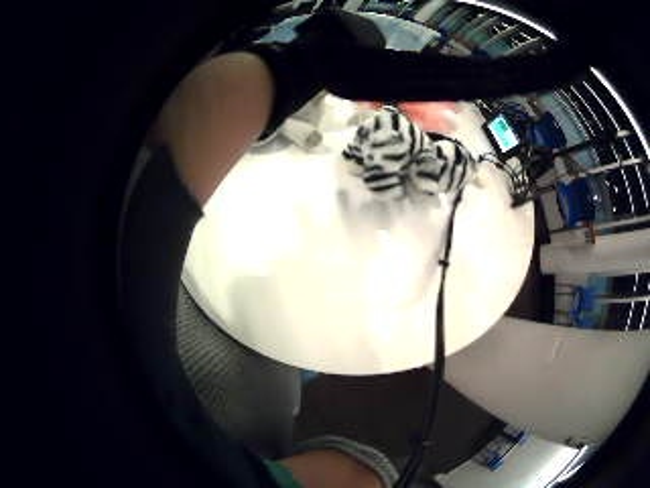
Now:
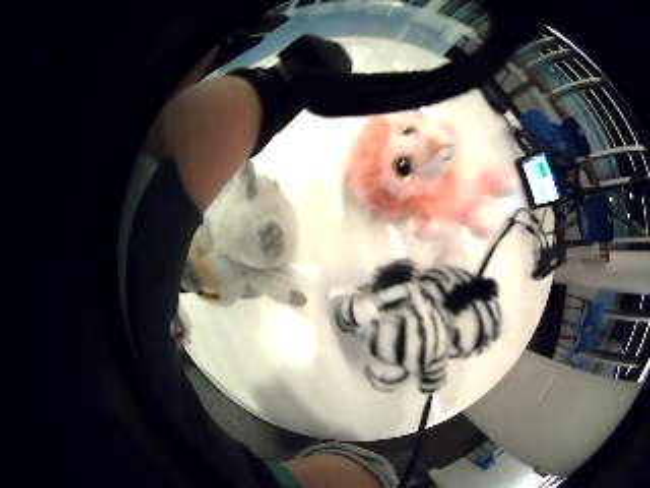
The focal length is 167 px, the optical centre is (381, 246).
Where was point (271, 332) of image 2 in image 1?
[282, 180]
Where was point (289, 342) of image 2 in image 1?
[297, 187]
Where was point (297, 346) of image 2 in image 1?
[304, 190]
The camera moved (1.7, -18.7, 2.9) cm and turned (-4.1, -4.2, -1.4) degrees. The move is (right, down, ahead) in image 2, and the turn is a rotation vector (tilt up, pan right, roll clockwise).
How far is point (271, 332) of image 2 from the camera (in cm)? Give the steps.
Match in image 1: (282, 180)
Lens distortion: too large to triangulate
Depth by eye ≈ 13.9 cm
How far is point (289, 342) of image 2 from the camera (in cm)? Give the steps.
Match in image 1: (297, 187)
Lens distortion: too large to triangulate
Depth by eye ≈ 14.3 cm
